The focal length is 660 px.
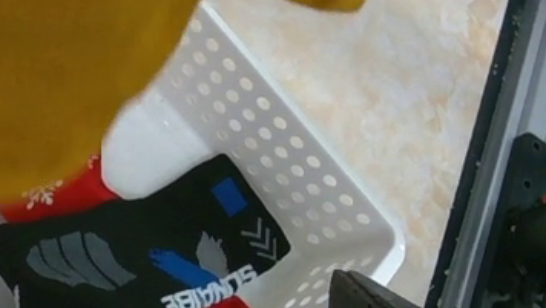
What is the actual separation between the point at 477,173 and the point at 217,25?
288mm

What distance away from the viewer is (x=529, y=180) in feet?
1.926

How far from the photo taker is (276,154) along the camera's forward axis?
0.412 m

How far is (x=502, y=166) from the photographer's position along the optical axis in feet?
1.907

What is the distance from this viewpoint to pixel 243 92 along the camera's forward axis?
1.302ft

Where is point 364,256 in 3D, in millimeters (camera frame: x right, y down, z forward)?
(51, 60, 401)

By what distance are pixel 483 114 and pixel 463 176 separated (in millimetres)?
70

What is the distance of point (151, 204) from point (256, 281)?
8.8 centimetres

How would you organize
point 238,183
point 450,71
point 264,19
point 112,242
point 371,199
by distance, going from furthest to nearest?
1. point 450,71
2. point 264,19
3. point 238,183
4. point 371,199
5. point 112,242

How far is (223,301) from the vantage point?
0.398 meters

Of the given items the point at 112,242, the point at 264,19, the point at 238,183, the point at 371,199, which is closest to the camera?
the point at 112,242

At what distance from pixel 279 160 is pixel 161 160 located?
0.075 m

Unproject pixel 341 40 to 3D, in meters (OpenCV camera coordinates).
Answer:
(0.049, -0.087, 0.545)

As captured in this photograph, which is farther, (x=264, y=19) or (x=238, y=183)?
(x=264, y=19)

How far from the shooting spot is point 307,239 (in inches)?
17.41

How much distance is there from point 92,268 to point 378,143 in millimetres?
273

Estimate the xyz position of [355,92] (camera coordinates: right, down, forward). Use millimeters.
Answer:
(59, -46, 534)

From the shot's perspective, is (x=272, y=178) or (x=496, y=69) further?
(x=496, y=69)

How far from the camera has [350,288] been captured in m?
0.139

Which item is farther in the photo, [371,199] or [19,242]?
[371,199]

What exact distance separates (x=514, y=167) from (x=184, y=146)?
291mm

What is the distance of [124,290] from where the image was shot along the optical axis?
319 mm

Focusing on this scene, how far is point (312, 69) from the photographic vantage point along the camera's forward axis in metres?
0.520
